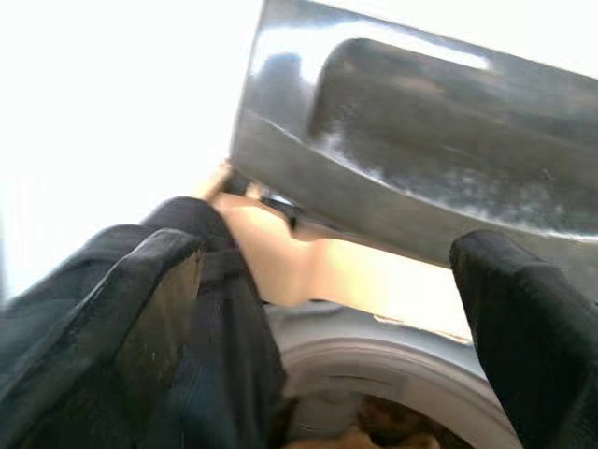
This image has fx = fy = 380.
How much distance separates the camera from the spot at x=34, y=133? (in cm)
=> I'd estimate 48.6 cm.
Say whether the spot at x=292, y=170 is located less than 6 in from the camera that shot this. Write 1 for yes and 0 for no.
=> 0
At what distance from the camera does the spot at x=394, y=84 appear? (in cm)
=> Depth: 28.4 cm.
